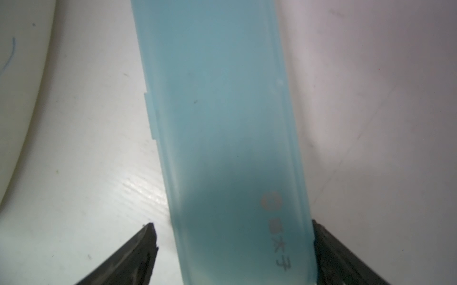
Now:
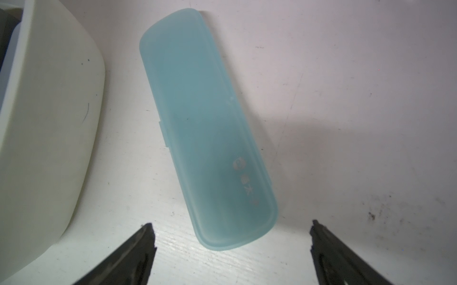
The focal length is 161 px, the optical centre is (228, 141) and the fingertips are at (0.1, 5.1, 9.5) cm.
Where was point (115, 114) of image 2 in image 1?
[72, 66]
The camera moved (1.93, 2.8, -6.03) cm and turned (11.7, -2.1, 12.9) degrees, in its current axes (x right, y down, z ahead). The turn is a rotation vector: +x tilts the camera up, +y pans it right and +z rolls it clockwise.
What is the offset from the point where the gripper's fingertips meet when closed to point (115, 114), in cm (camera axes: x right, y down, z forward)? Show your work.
Same point in image 1: (72, 66)
Lens distortion: small
Without the rotation = (72, 66) rotated by (-11.7, 2.1, -12.9) degrees = (82, 137)
Shift in x = 82 − 115 = -33 px
Pixels from centre = 82 − 228 = -146 px
Depth = (focal length × move right − pixels from centre × move ahead) / shift = (161 × 1.93 − (-146) × (-6.03)) / (-33) = (310.73 − 880.38) / (-33) = -569.65 / (-33) = 17.3 cm
Right of the camera ≈ -12.4 cm
Down from the camera ≈ -2.7 cm
Offset = (right, down, depth) − fingertips = (-12.4, -2.7, 17.3) − (0.1, 5.1, 9.5) = (-12.5, -7.8, 7.8) cm
Between the fingers? no
